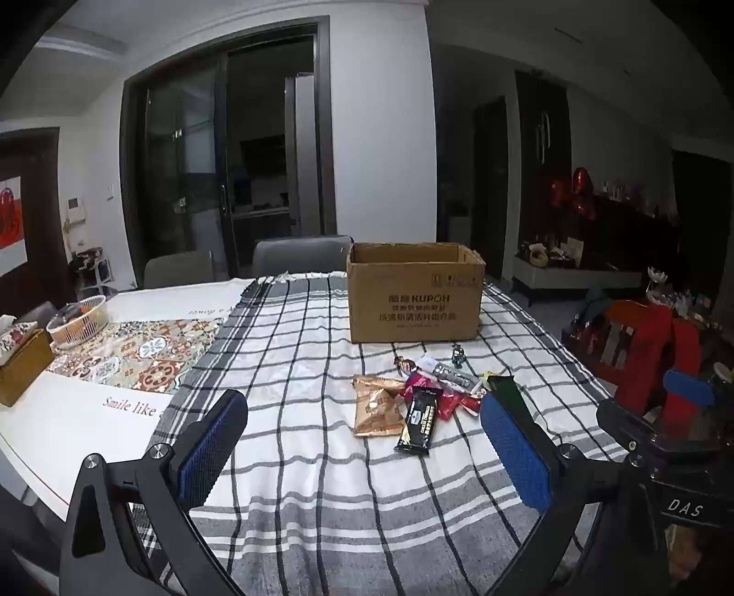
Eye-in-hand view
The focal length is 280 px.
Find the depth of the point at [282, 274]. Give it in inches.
35.0
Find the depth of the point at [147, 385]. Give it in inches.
15.3
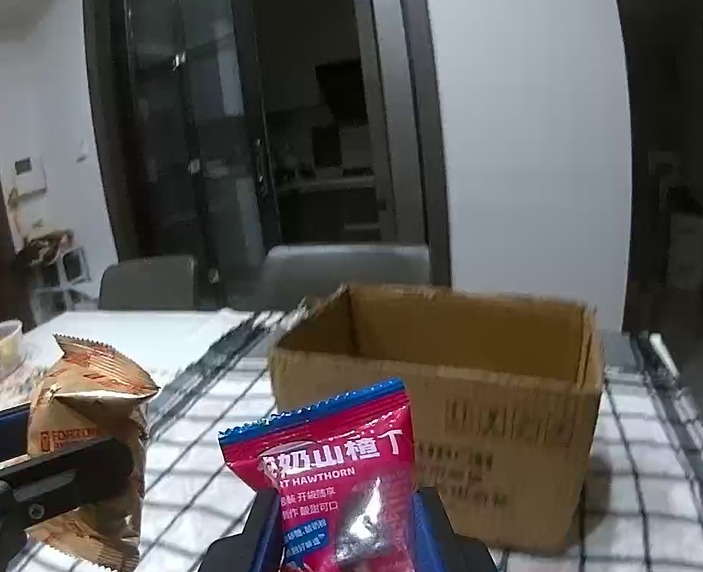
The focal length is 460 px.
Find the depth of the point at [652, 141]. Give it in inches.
116.4
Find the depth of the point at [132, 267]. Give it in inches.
41.6
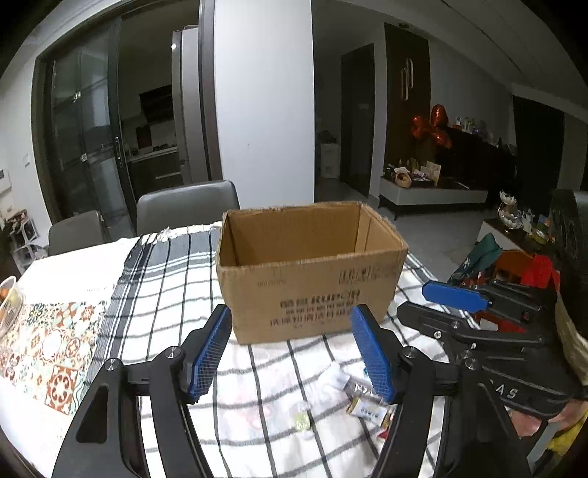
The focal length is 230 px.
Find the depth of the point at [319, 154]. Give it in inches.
129.4
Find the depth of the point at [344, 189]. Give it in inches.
121.2
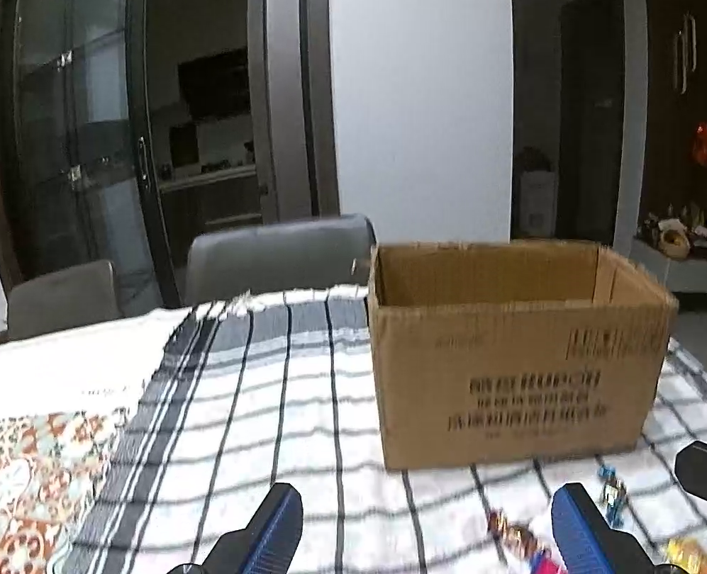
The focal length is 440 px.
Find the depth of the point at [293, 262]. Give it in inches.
31.2
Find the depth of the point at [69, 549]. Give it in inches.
10.9
